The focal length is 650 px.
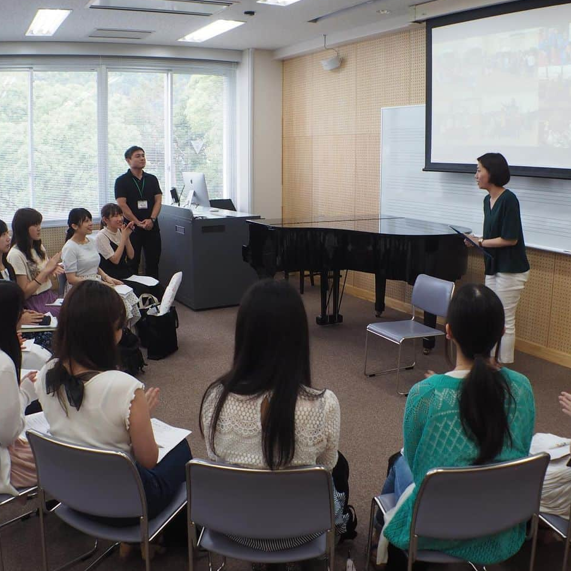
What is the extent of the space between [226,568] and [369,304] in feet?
15.0

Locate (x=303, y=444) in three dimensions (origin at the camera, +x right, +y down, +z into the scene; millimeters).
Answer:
(55, 484, 2002)

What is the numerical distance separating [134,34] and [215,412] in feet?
19.2

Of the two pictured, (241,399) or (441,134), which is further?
(441,134)

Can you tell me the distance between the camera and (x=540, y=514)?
2.26m

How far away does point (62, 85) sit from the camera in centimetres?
759

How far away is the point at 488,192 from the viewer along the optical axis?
536cm

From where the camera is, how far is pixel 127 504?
1.99 meters

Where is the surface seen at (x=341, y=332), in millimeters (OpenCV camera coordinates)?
(497, 417, 5849)

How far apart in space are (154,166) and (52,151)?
1207 mm

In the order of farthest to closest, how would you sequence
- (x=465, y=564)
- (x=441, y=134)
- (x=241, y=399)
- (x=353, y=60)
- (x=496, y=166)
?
(x=353, y=60), (x=441, y=134), (x=496, y=166), (x=465, y=564), (x=241, y=399)

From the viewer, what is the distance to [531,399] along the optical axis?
6.76 feet

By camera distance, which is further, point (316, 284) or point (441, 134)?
point (316, 284)

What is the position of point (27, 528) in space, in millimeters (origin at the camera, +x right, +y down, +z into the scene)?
(-1114, 1048, 2827)

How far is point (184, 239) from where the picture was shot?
262 inches

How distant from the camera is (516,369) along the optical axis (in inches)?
192

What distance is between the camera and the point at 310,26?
21.4 ft

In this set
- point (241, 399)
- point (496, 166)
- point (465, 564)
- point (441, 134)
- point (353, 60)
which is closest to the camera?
point (241, 399)

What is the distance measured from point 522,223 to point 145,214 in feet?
12.3

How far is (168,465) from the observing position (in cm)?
236

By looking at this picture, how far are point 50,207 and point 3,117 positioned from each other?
1130 mm

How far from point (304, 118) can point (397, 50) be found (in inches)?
73.2

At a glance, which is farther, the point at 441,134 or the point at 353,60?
the point at 353,60
